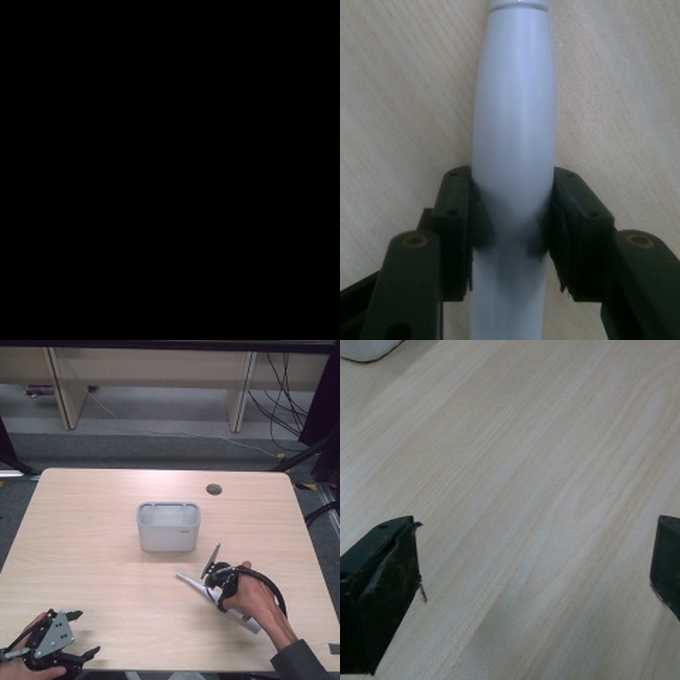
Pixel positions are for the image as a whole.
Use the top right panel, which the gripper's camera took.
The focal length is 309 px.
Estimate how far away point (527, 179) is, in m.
0.082
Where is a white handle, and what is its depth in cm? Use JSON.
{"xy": [513, 142], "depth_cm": 8.0}
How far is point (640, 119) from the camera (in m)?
0.109
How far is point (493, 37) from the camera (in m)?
0.079
